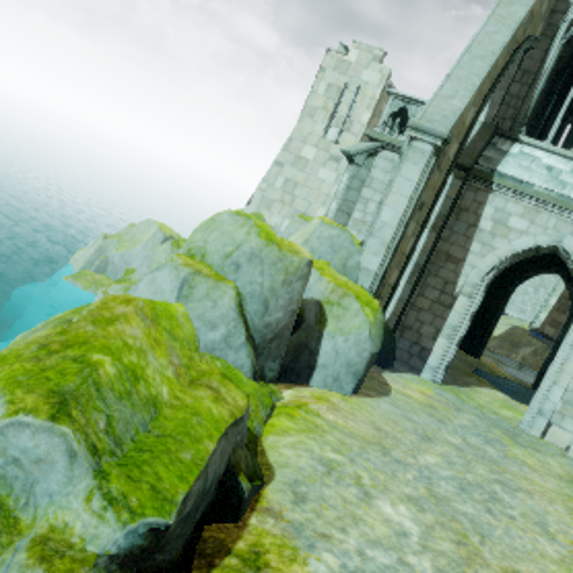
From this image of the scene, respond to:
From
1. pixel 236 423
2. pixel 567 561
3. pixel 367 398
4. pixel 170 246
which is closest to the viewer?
pixel 236 423

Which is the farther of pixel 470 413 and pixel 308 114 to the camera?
pixel 308 114

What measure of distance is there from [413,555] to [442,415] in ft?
26.4

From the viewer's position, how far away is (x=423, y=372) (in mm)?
19040

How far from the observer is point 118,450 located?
5.37 m

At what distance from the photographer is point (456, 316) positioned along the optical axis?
61.6 ft

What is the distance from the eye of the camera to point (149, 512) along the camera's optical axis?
16.4 ft

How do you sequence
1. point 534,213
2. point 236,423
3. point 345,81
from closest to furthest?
1. point 236,423
2. point 534,213
3. point 345,81

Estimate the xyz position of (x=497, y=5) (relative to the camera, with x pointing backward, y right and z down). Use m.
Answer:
(-16.82, 5.06, -6.74)

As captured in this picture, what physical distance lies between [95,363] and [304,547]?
3031 millimetres

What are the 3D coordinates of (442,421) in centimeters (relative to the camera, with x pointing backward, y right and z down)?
(-1482, 344, 307)

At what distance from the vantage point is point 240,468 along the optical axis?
707cm

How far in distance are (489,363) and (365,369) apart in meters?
18.9

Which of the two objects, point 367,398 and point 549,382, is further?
point 549,382

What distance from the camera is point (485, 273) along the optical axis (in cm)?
1850

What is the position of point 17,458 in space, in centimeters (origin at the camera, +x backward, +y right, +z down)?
(-490, -208, 134)

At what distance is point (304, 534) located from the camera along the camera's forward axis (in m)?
7.10

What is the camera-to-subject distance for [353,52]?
149 ft

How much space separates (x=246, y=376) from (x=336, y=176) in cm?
3588

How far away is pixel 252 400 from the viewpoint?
10.3 meters

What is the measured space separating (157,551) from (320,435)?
17.6ft

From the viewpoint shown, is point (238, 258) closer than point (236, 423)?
No

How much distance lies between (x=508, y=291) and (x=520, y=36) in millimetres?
13772
